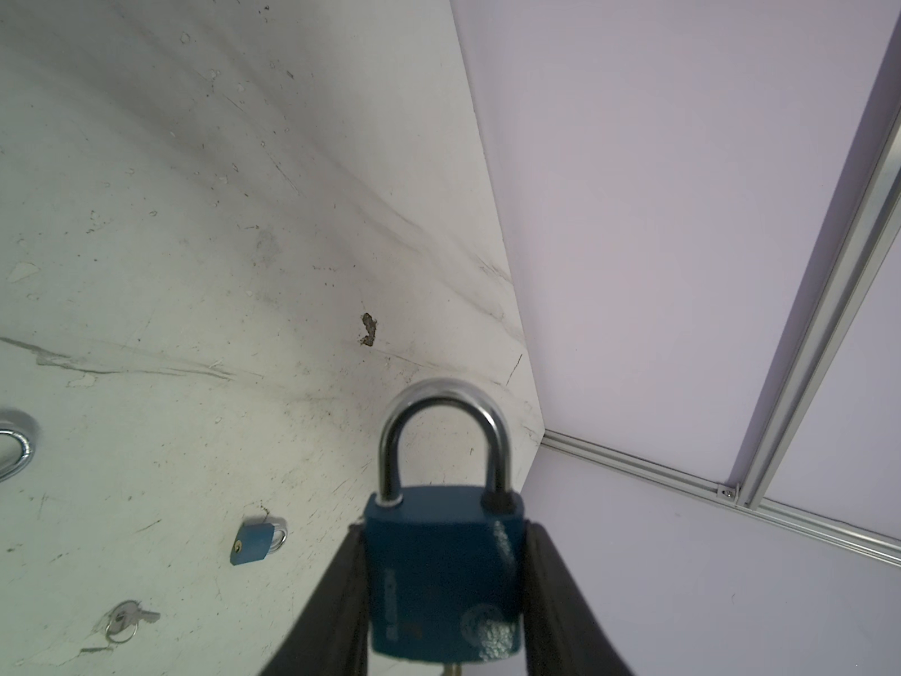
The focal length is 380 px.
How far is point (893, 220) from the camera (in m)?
0.335
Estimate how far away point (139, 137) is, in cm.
20.5
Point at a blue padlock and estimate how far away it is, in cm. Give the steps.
Pixel: (444, 536)
Edge pixels: (365, 521), (523, 521)
Span in pixels = 523 - 365 = 158 px
Physical span: about 3.6 cm
Depth = focal length * physical span / span in pixels = 380 * 3.6 / 158 = 8.7 cm
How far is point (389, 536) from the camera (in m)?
0.085
